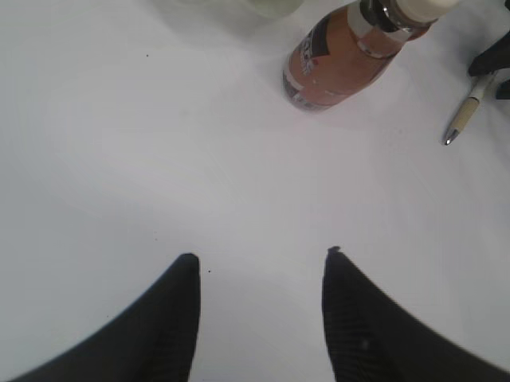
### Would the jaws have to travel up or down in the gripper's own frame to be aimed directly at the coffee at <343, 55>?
It's up in the gripper's frame.

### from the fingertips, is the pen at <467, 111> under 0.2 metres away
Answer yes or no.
No.

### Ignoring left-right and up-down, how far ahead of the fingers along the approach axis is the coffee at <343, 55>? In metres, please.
The coffee at <343, 55>: 0.155 metres.

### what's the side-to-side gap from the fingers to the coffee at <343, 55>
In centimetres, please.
Close to 5.1 centimetres to the right.

